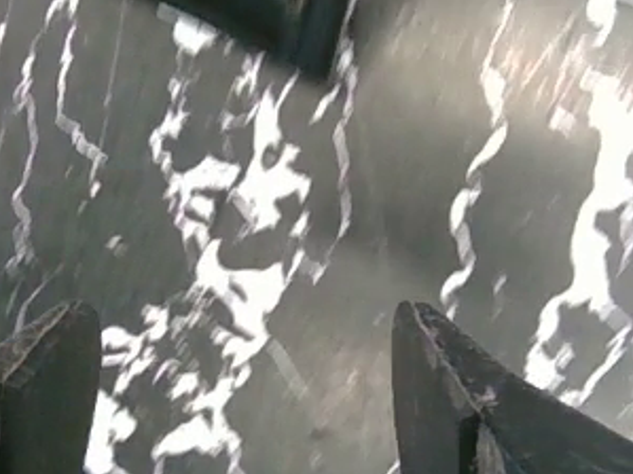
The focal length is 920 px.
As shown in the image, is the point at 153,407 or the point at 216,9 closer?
the point at 216,9

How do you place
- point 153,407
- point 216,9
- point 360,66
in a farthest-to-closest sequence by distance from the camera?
point 153,407, point 360,66, point 216,9

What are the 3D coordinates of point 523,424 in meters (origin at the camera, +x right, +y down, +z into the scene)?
(0.020, 0.019, 0.092)

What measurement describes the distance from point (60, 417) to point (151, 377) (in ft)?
0.573

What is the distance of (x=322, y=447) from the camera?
11.26 inches

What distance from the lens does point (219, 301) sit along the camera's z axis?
0.287 metres

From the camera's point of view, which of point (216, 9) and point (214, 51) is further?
point (214, 51)

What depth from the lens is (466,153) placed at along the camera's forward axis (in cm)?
26.9

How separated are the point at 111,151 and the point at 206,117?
0.109 feet

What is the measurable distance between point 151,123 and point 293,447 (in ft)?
0.361

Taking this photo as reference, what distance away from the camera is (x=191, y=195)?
284mm

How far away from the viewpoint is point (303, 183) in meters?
0.278

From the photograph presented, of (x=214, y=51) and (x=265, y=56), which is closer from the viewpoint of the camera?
(x=265, y=56)

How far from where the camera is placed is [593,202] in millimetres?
264

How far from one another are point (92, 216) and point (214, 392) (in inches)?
2.68

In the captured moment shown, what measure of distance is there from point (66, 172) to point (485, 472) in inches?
9.13

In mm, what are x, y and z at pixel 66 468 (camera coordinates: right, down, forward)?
(-34, 31, 124)

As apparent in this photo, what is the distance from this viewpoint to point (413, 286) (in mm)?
276

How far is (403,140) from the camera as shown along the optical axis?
0.892ft

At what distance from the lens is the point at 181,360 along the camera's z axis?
0.291m

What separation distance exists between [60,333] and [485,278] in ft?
0.554

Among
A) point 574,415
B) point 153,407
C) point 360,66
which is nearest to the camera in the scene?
point 574,415

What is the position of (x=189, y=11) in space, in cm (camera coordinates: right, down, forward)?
(-3.5, -6.2, 24.9)
